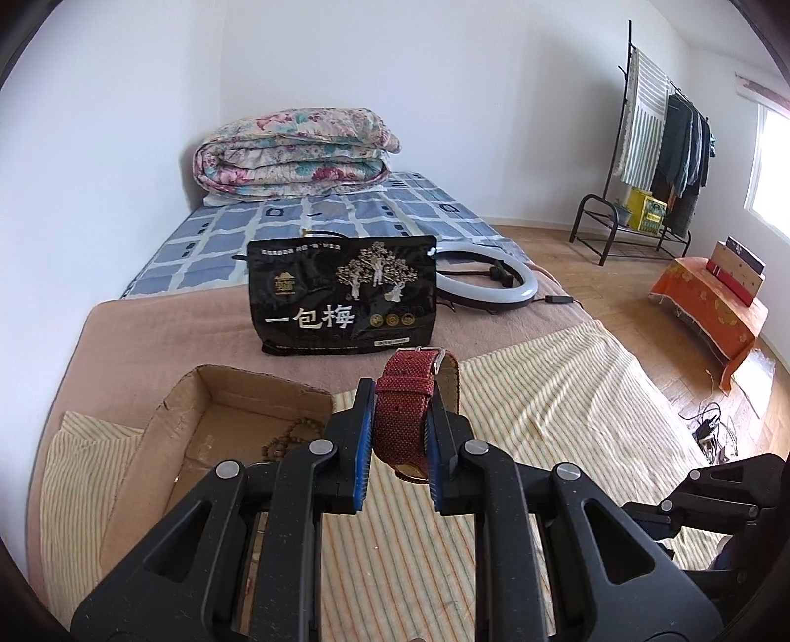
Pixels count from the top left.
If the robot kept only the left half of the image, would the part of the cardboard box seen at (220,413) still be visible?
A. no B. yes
B
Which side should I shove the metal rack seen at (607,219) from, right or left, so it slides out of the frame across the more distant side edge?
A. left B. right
B
